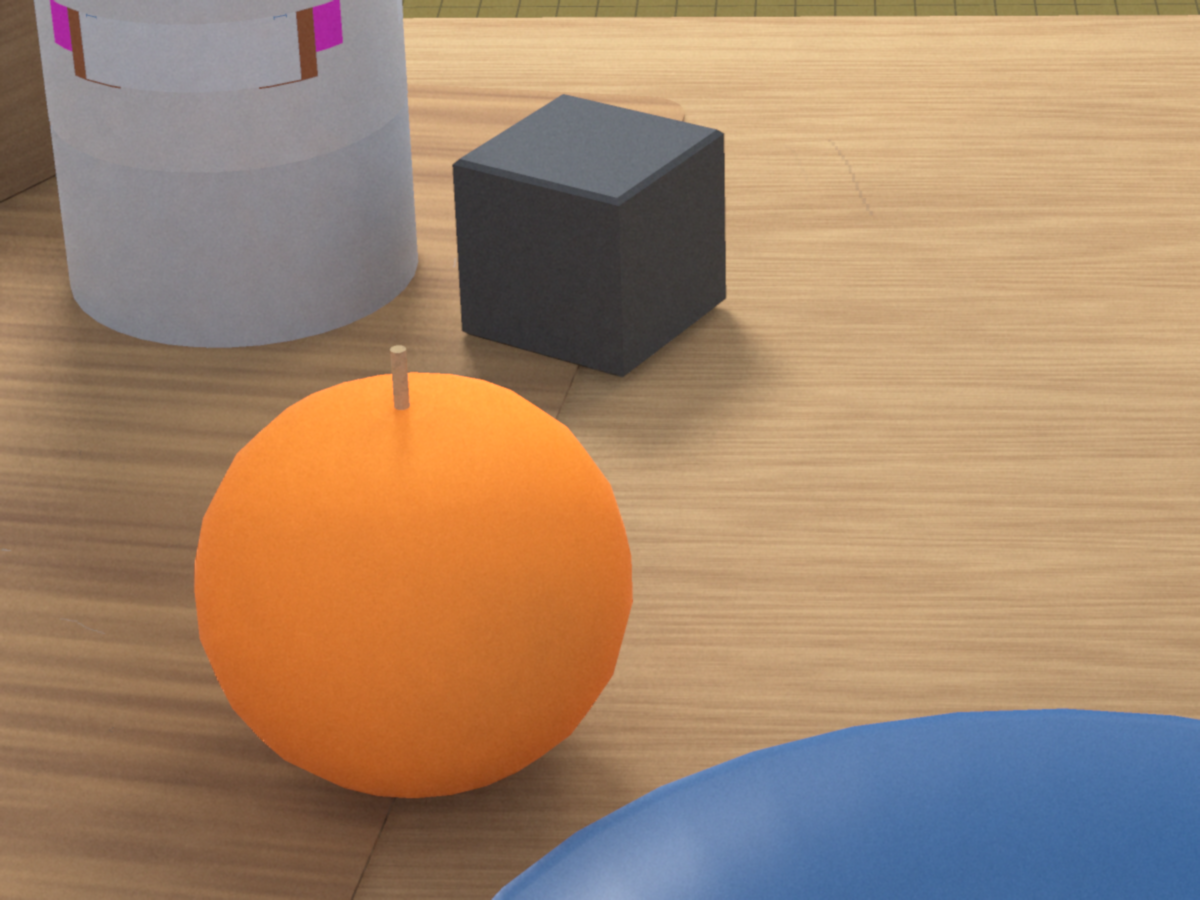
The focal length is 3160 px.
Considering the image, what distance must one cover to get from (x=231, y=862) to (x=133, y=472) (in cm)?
13.0

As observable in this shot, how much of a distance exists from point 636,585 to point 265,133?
5.16 inches

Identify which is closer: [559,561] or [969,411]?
[559,561]

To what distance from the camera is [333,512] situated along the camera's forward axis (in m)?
0.483

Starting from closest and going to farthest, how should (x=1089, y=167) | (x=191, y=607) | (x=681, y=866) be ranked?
(x=681, y=866), (x=191, y=607), (x=1089, y=167)

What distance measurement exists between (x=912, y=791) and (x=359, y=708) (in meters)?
0.086

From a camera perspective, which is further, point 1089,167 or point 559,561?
point 1089,167

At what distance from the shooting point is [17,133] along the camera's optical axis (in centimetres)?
72.1

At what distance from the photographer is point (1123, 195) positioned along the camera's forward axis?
0.713m

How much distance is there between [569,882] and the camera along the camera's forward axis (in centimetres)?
46.7

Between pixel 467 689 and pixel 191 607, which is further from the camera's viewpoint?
pixel 191 607

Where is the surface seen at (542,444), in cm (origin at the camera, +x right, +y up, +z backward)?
(-0.9, 0.1, -49.8)

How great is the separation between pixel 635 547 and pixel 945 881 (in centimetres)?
12.5

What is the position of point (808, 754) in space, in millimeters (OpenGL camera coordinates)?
(32, -47, -492)

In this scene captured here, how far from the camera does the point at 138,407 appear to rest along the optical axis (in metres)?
0.637

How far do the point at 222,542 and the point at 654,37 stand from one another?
0.338 metres

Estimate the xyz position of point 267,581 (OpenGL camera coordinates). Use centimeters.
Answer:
(-5.1, -2.0, -48.5)

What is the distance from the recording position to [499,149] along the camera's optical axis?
64.4 cm

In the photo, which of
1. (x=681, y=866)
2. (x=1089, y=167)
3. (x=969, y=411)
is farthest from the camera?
(x=1089, y=167)

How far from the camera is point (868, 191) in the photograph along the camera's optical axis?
2.358 ft

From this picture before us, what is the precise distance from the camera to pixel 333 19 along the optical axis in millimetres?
634

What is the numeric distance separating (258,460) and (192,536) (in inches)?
3.89

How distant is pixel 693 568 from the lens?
1.900ft
